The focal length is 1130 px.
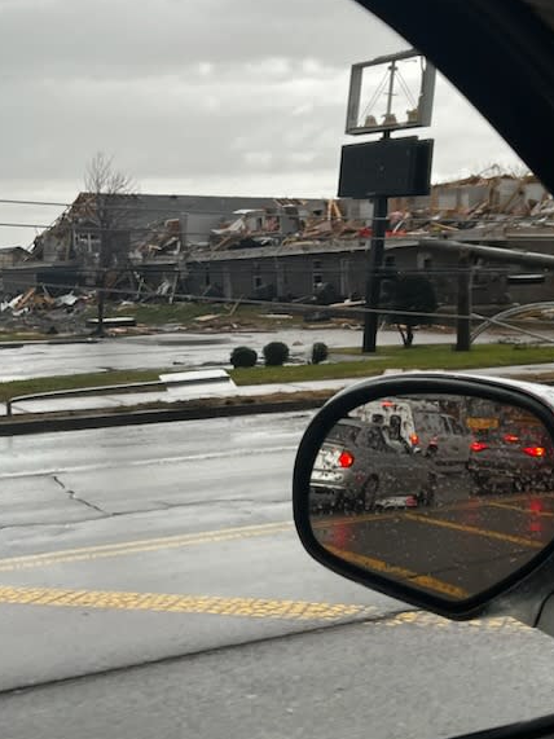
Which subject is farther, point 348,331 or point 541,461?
point 348,331

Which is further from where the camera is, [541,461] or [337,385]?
[337,385]

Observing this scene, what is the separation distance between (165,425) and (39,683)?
11.3 metres

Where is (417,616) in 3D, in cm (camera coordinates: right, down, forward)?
(72, 126, 579)

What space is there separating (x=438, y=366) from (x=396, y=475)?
19.4 m

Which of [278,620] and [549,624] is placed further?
[278,620]

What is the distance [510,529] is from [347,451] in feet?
1.40

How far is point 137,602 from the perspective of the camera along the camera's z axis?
6149 mm

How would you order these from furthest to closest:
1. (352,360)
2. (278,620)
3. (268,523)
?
1. (352,360)
2. (268,523)
3. (278,620)

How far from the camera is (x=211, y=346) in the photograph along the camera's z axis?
34757mm

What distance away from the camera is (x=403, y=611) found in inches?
232

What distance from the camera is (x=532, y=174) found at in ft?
8.42

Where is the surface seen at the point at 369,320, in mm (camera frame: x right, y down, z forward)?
(2281, -1212, 27938)

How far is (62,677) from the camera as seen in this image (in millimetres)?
4959

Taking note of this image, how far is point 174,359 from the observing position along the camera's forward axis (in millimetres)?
29324

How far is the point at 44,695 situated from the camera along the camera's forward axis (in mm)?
4725

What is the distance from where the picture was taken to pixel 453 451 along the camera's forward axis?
2.03 metres

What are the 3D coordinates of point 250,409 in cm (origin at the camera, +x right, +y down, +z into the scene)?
(-40, 61, 1715)

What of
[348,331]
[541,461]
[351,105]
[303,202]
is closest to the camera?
[541,461]

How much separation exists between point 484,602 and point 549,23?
107 cm

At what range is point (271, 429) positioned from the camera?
15058 mm

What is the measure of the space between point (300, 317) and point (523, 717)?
4328cm

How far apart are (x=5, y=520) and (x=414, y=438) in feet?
23.7
